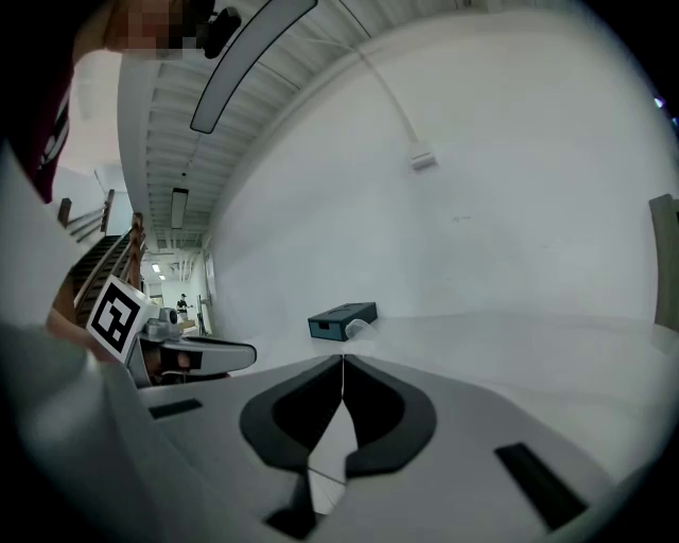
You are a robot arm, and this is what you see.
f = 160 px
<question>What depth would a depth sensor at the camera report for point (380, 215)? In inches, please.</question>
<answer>The distance from the camera to point (380, 215) is 23.7 inches.</answer>
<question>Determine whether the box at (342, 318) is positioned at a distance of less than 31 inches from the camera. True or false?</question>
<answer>True</answer>
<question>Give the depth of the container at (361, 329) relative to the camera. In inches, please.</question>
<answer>The camera sees the container at (361, 329) at a depth of 20.4 inches.</answer>
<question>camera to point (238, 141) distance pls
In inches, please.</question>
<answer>From the lens, point (238, 141) is about 50.0 inches away.</answer>
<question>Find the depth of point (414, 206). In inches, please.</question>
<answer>Point (414, 206) lies at roughly 20.6 inches from the camera.</answer>
